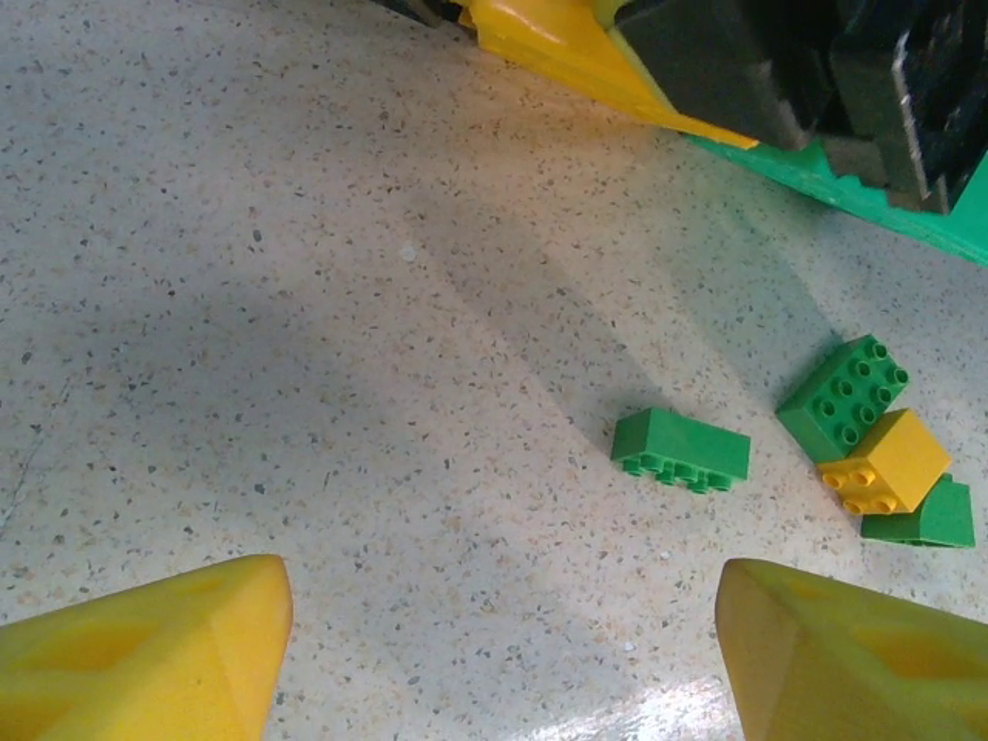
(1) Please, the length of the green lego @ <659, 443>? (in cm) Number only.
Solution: 5.6
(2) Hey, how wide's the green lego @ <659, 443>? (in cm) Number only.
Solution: 2.8
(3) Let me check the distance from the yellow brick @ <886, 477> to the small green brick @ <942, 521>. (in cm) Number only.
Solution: 3.4
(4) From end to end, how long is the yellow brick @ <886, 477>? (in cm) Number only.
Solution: 5.0
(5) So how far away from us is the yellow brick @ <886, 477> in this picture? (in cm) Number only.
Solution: 26.5
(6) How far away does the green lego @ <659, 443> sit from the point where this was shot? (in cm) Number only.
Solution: 24.2
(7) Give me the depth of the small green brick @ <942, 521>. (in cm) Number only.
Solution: 26.8
